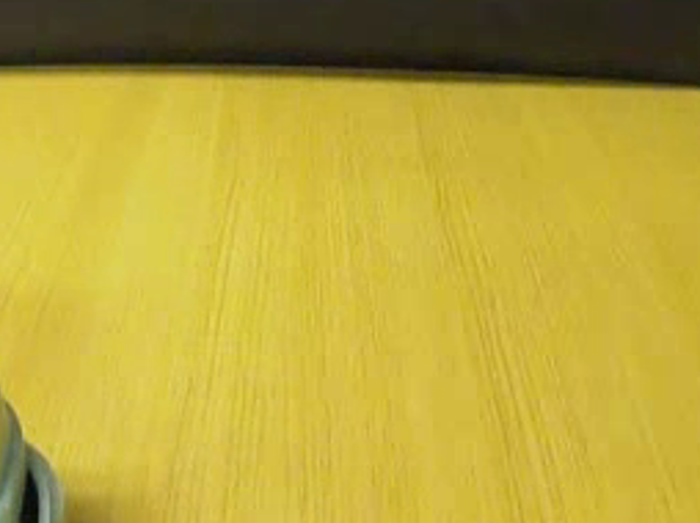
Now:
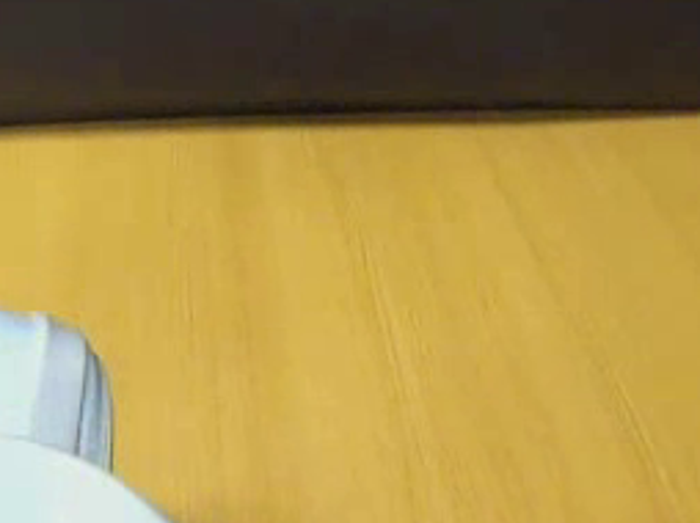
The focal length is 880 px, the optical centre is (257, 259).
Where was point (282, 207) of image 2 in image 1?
[154, 141]
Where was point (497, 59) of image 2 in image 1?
[430, 4]
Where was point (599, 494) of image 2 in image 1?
[418, 464]
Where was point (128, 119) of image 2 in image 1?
[35, 62]
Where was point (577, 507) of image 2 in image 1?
[381, 476]
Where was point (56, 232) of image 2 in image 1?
out of view
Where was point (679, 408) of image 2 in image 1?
[568, 376]
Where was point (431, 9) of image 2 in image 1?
out of view
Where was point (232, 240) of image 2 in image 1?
[85, 167]
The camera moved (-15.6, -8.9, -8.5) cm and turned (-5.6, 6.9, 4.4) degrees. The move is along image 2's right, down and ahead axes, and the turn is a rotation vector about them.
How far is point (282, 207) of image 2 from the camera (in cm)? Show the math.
In image 1: (154, 141)
Lens distortion: too large to triangulate
Depth by eye ≈ 61.2 cm
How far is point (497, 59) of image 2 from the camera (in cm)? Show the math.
In image 1: (430, 4)
Lens distortion: too large to triangulate
Depth by eye ≈ 66.3 cm
